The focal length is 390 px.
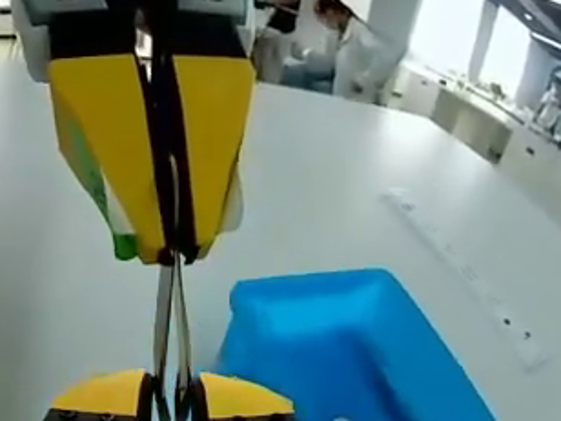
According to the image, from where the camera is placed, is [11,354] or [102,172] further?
[11,354]

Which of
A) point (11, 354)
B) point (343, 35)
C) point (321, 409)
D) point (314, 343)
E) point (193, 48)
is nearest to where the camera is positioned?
point (193, 48)

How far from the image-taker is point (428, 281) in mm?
363

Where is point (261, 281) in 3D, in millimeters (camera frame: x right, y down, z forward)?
(-10, 38, 207)

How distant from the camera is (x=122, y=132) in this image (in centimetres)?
7.6

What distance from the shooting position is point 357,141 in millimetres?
667

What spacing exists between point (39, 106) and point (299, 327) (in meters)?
0.430

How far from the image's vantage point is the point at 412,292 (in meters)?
0.338

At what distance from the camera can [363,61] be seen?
6.678 feet

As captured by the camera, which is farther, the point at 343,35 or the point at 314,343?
the point at 343,35

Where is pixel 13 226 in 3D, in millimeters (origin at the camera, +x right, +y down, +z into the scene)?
(-198, 14, 238)

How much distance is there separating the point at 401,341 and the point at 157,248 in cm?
21.1

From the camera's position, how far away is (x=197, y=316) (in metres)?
0.238

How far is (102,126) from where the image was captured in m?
0.075

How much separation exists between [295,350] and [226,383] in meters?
0.144

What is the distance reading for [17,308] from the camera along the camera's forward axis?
0.609 ft

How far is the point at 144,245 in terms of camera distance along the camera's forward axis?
0.072 m

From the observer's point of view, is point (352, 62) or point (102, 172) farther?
point (352, 62)

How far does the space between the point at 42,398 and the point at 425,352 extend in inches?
8.67

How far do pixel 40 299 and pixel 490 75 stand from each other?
603.5cm

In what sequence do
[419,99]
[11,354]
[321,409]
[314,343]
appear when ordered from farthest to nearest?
[419,99]
[314,343]
[321,409]
[11,354]

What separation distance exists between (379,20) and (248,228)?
3.939 metres

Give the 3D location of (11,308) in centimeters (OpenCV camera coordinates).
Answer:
(-15.6, 6.2, 18.3)
